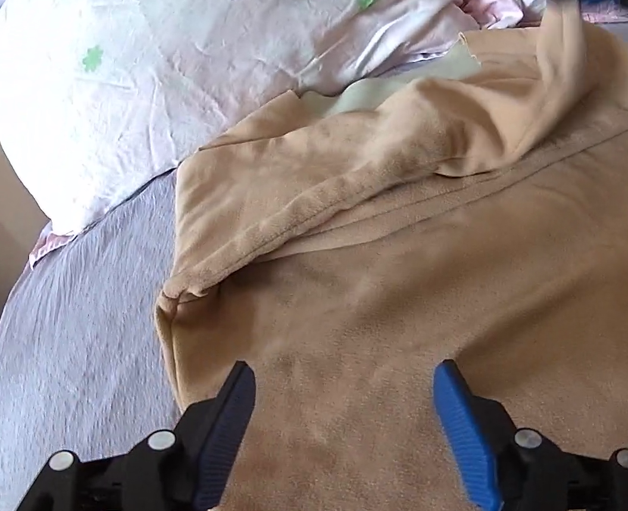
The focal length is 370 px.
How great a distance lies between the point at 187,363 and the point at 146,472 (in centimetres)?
9.1

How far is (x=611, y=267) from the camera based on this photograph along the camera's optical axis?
4.34 inches

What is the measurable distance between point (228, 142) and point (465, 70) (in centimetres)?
20.6

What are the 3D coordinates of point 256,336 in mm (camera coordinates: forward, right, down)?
(150, -25, 33)

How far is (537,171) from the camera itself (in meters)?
0.157

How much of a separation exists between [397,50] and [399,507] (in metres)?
0.339

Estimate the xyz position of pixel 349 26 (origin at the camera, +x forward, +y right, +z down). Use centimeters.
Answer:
(27.1, 2.6, -19.8)

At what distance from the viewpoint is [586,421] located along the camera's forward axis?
0.082 metres

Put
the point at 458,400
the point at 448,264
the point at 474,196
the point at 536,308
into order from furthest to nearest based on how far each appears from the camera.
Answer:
1. the point at 474,196
2. the point at 448,264
3. the point at 536,308
4. the point at 458,400

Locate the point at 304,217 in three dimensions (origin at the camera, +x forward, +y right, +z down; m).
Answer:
(0.169, -0.004, -0.018)

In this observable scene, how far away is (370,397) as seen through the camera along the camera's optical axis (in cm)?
11.7

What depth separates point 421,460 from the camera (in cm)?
9.7

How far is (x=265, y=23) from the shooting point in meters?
0.251

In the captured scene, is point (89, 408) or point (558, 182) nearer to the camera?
point (558, 182)

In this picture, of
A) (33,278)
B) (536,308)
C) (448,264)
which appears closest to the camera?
(536,308)

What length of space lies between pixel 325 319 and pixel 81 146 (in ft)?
0.925

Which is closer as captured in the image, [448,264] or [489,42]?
[448,264]

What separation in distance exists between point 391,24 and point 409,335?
0.284 m

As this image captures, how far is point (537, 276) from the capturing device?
0.401 feet

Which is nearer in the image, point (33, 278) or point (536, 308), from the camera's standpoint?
point (536, 308)

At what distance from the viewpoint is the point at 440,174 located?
17.9 centimetres

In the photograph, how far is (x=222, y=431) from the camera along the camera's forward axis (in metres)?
0.083

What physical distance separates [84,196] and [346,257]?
290 mm
